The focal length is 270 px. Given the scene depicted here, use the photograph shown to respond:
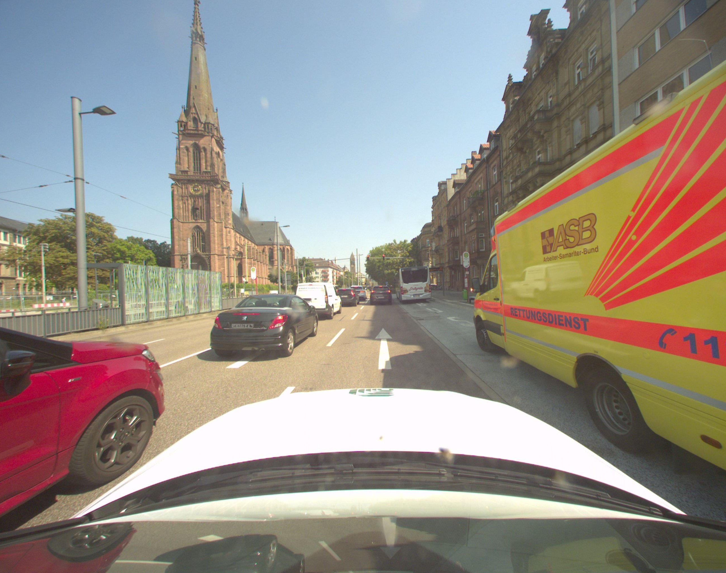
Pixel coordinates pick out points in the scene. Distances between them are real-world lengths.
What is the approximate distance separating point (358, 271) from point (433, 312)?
46.9m

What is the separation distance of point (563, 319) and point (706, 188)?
1.72 metres

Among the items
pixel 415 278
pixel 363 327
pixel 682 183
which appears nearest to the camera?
pixel 682 183

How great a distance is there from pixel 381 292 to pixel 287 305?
642 inches

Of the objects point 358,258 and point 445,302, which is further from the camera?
point 358,258

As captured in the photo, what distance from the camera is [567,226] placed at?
9.39 feet

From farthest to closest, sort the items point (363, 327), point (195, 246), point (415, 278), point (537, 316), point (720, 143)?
point (195, 246) > point (415, 278) > point (363, 327) > point (537, 316) > point (720, 143)

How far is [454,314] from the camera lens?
1296cm

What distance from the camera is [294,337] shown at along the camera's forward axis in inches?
259

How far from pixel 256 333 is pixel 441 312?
35.7ft

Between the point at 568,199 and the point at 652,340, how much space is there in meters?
1.55

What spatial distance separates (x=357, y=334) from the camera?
8.79 metres

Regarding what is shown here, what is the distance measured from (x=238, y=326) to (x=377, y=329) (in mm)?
4933

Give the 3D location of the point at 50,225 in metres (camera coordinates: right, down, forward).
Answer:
(-61.83, -11.84, 55.20)

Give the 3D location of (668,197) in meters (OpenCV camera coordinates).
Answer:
(2.02, -0.57, 1.76)

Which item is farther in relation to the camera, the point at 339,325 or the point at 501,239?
the point at 339,325

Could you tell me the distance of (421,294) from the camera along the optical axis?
73.5 feet

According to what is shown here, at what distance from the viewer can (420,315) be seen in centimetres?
1372

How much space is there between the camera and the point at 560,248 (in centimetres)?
302

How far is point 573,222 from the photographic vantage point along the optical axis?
2732 mm

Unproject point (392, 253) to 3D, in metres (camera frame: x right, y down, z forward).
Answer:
(8.62, -9.35, 78.78)

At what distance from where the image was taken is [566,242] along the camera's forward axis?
290 cm

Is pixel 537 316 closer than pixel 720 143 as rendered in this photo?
No
